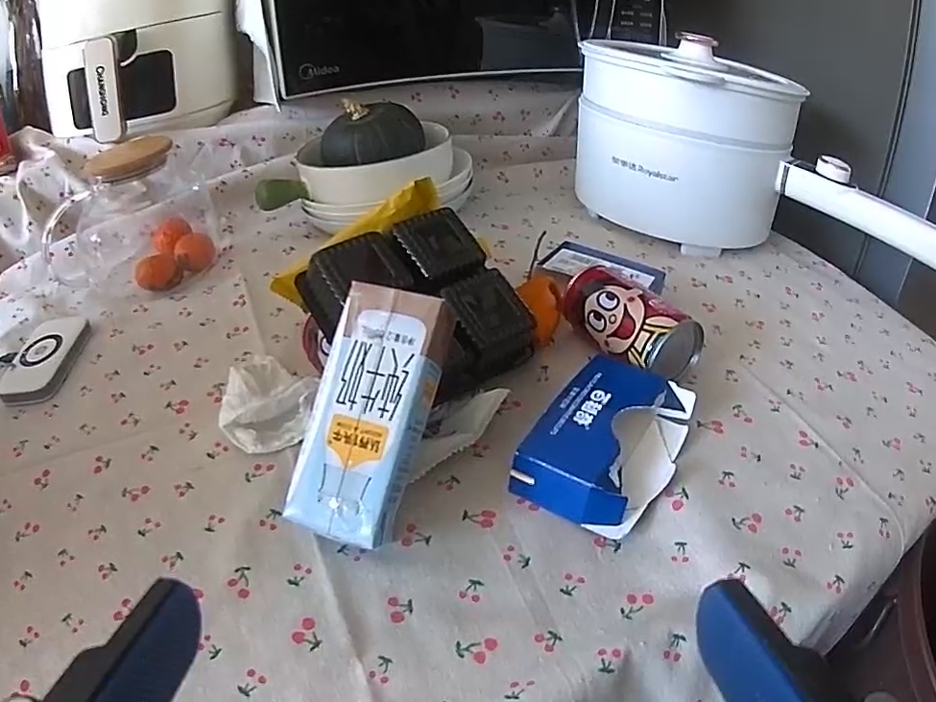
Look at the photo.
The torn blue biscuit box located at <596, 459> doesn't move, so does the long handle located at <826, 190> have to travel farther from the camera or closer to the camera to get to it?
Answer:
closer
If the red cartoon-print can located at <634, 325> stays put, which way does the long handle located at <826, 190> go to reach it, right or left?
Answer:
left
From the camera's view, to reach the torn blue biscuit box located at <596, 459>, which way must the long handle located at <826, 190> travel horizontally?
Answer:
left
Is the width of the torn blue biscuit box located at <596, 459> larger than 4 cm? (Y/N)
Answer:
Y
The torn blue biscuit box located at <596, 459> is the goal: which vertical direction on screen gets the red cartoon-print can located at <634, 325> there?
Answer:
down
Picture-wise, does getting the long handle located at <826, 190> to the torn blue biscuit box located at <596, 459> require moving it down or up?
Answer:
down
